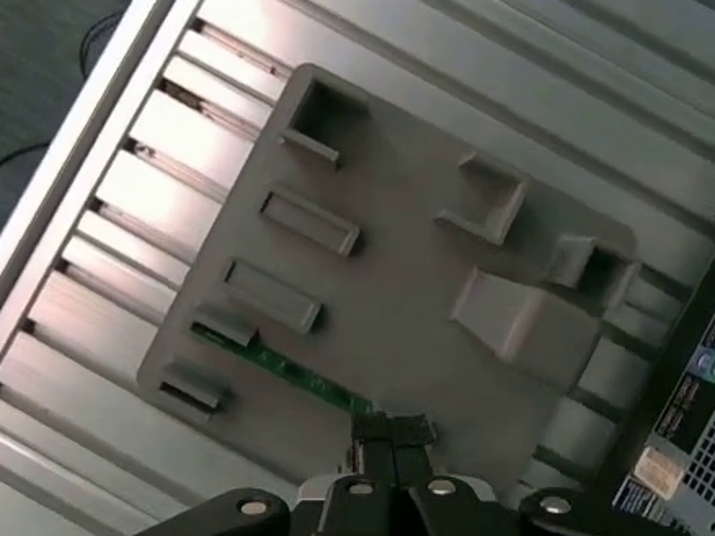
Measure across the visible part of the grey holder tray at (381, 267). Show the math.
True size ≈ 21.6 cm
Opposite edges: (215, 220), (558, 401)
Apparent size = √((558 - 215)² + (401 - 220)²) = 388 px
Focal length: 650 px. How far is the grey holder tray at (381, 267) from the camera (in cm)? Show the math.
Depth = focal length · true size / apparent size = 650 · 21.6 / 388 = 36.2 cm
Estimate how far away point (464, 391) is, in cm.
35.9
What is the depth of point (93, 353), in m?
0.368
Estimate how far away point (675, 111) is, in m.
0.370
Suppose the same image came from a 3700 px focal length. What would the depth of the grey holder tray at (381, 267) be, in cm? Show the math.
Depth = focal length · true size / apparent size = 3700 · 21.6 / 388 = 206.0 cm
